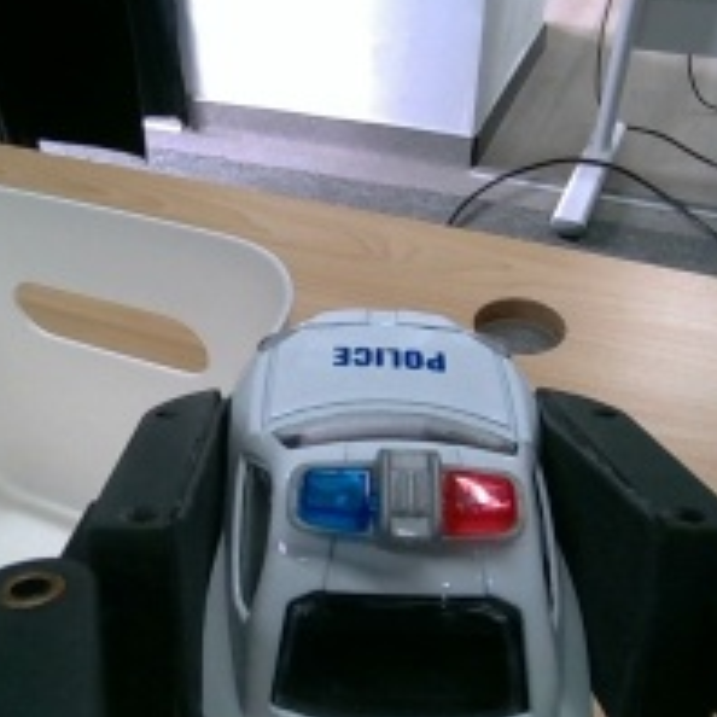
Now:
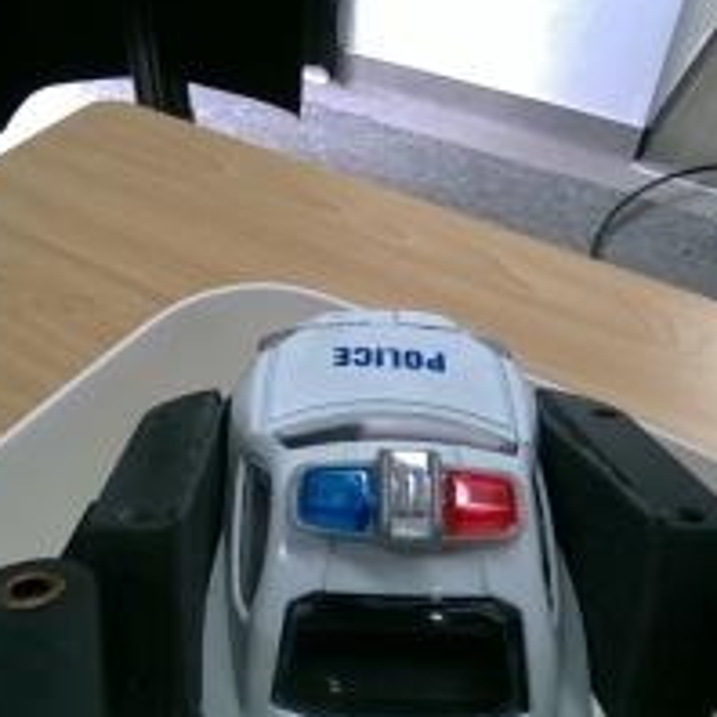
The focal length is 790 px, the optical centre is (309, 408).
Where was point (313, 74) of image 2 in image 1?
[167, 125]
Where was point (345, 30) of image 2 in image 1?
[191, 80]
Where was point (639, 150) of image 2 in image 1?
[473, 158]
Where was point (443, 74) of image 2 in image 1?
[286, 109]
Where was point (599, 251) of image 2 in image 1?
hidden
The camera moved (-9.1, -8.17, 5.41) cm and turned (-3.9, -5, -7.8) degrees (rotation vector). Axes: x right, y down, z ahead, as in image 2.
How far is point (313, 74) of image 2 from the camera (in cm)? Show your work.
Same point in image 1: (167, 125)
Lens distortion: small
With the camera's turn undone = (167, 125) rotated by (3.9, 5, 7.8) degrees = (278, 54)
Disparity in x = 278 − 313 = -35 px
Pixels from centre = 278 − 309 = -31 px
Depth = (focal length × move right − pixels from centre × move ahead) ÷ disparity = (790 × (-9.1) − (-31) × 5.41) ÷ (-35) = (-7189 − (-167.71)) ÷ (-35) = -7021.29 ÷ (-35) = 200.6 cm
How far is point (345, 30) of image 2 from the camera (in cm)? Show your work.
Same point in image 1: (191, 80)
Lens distortion: small
With the camera's turn undone = (191, 80) rotated by (3.9, 5, 7.8) degrees = (308, 9)
Disparity in x = 308 − 345 = -37 px
Pixels from centre = 308 − 309 = -1 px
Depth = (focal length × move right − pixels from centre × move ahead) ÷ disparity = (790 × (-9.1) − (-1) × 5.41) ÷ (-37) = (-7189 − (-5.41)) ÷ (-37) = -7183.59 ÷ (-37) = 194.2 cm
